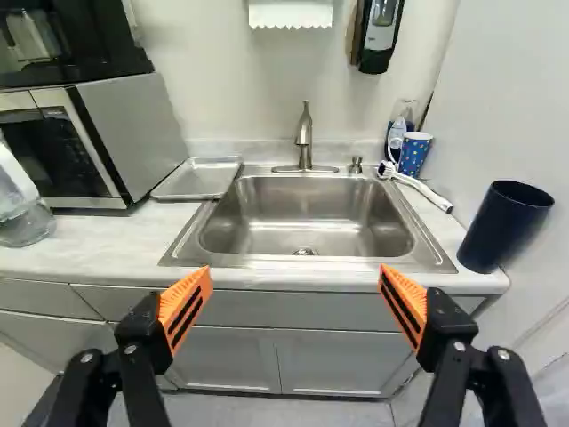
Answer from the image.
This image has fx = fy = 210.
Q1. From this vantage point, how far off is the spot at (243, 260)?
A1. Roughly 0.464 m.

Q2. which one closer to camera, the spot at (174, 290) or the spot at (466, 372)?
A2. The spot at (466, 372).

Q3. The spot at (530, 92) and the spot at (412, 44): which is further from the camera?
A3. The spot at (412, 44).

Q4. i need the depth for the spot at (242, 66)
A4. Roughly 0.721 m.

